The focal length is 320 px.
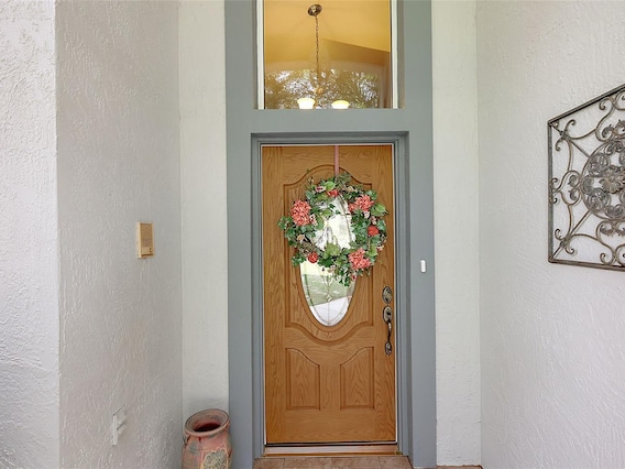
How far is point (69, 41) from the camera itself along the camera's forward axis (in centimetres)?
102

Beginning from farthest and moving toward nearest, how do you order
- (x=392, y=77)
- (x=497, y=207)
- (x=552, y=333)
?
(x=392, y=77) > (x=497, y=207) > (x=552, y=333)

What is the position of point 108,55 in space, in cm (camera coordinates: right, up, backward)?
(-78, 68, -122)

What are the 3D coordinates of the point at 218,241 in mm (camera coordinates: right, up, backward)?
(-549, -43, -1859)

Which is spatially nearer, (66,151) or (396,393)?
(66,151)

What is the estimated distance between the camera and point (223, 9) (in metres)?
1.86

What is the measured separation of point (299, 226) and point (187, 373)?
1.09 meters

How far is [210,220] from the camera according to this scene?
1.86m

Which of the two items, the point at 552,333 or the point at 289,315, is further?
the point at 289,315

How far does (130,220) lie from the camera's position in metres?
1.36

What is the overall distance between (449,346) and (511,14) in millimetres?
1756

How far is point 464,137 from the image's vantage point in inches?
72.6

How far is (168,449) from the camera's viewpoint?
1686 mm

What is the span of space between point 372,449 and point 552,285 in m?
1.48

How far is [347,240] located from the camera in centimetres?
200

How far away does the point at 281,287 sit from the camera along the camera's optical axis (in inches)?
80.2

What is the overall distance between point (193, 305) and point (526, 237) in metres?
1.77

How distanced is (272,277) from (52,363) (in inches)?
47.1

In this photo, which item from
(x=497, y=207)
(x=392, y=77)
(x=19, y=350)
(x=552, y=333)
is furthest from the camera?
(x=392, y=77)

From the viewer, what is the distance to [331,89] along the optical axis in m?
1.98

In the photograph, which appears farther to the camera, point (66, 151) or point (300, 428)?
point (300, 428)

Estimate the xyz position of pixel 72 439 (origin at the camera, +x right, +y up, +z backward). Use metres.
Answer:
(-0.76, -0.65, -1.02)

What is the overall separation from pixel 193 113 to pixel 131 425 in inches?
63.0
